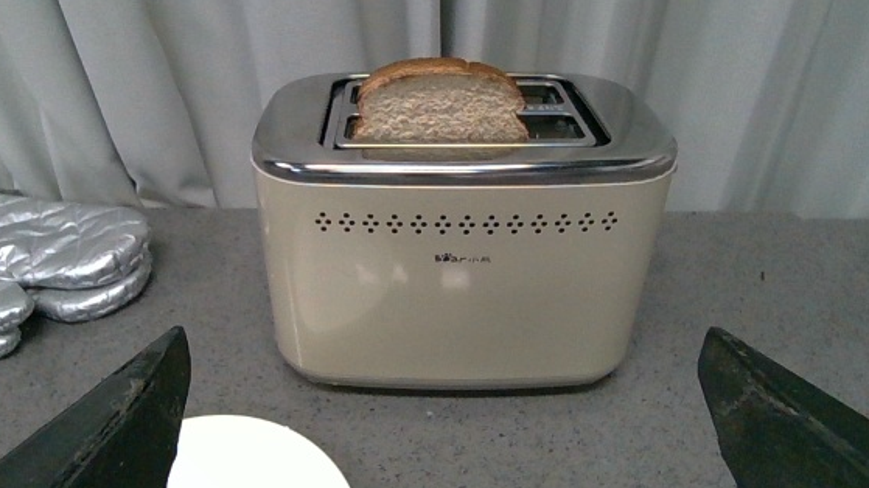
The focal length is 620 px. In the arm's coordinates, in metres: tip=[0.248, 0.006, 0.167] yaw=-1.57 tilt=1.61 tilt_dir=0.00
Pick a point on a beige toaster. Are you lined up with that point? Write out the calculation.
Beige toaster: pixel (460, 266)
Where the gripper would land, going straight down: below the picture
Offset right in the picture ~ 0.034 m
Offset up in the picture ~ 0.227 m
Picture right, in the arm's axes = (cos(yaw), sin(yaw)) = (cos(-1.57), sin(-1.57)) = (0.001, -1.000)
Picture up, in the arm's axes = (-sin(yaw), cos(yaw)) = (1.000, 0.001)
Move = offset right * picture right + offset up * picture up = 0.034 * (0.001, -1.000) + 0.227 * (1.000, 0.001) = (0.227, -0.034) m
Goal = tip + move = (0.248, 0.006) + (0.227, -0.034) = (0.475, -0.028) m
Length of the move = sqrt(0.227**2 + (-0.034)**2) = 0.230 m
Lined up (within 0.02 m)? 0.230 >= 0.02, so no
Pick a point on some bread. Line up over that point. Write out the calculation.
Bread: pixel (442, 101)
Where the gripper would land, going straight down: below the picture
Offset right in the picture ~ 0.024 m
Offset up in the picture ~ 0.257 m
Picture right, in the arm's axes = (cos(yaw), sin(yaw)) = (cos(-1.57), sin(-1.57)) = (0.001, -1.000)
Picture up, in the arm's axes = (-sin(yaw), cos(yaw)) = (1.000, 0.001)
Move = offset right * picture right + offset up * picture up = 0.024 * (0.001, -1.000) + 0.257 * (1.000, 0.001) = (0.257, -0.024) m
Goal = tip + move = (0.248, 0.006) + (0.257, -0.024) = (0.505, -0.018) m
Length of the move = sqrt(0.257**2 + (-0.024)**2) = 0.258 m
Lined up already (within 0.02 m)? 0.258 >= 0.02, so no
